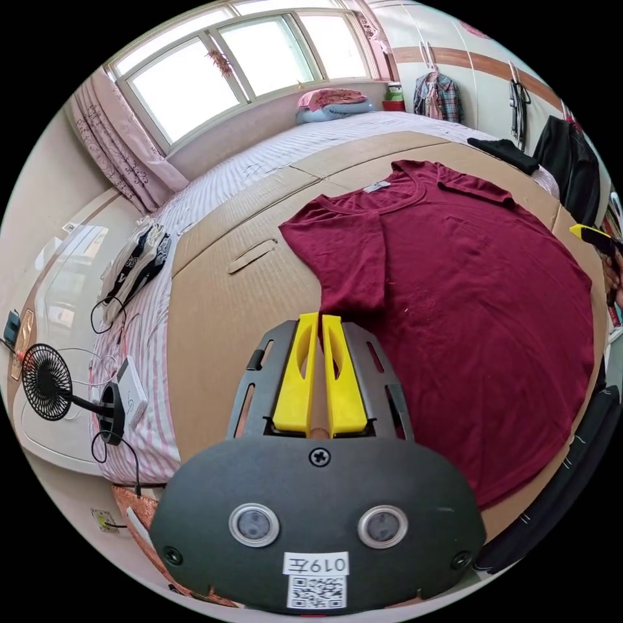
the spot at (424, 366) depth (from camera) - 20.4 centimeters
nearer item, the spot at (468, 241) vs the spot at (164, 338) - the spot at (468, 241)
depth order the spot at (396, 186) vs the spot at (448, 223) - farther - the spot at (396, 186)
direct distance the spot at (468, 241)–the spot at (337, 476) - 40.2 centimeters
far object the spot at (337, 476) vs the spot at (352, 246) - the spot at (352, 246)
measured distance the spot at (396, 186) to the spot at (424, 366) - 45.7 centimeters
